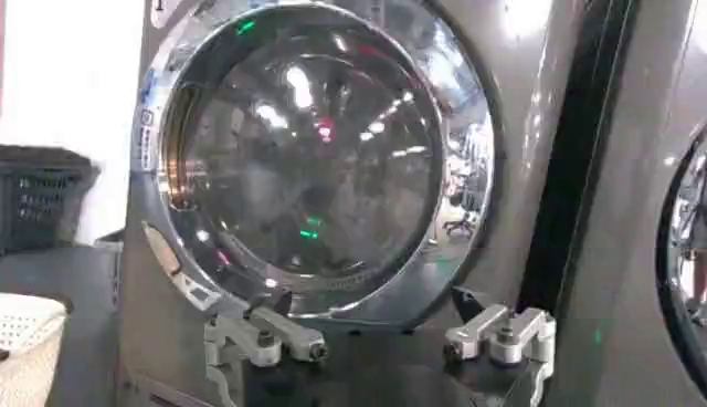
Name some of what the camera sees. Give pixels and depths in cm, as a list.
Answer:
- dryer door (315,156): 59.2 cm

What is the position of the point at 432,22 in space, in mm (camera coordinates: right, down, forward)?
(104, -261, 506)

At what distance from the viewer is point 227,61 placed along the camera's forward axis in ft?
1.901

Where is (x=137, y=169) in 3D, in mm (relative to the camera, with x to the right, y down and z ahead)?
(-365, -68, 602)

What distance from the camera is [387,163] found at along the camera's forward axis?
57.0cm

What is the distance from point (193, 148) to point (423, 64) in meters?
0.409

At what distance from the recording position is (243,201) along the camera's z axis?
0.641m

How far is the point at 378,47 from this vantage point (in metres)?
0.533

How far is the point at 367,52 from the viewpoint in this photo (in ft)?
1.789

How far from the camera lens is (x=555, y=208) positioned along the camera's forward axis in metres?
0.552

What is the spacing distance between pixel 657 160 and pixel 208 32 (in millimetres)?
662

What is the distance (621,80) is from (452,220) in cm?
30.5

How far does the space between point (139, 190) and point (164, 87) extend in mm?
175

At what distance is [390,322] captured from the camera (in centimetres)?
54.5

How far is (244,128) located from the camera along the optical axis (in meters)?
0.622
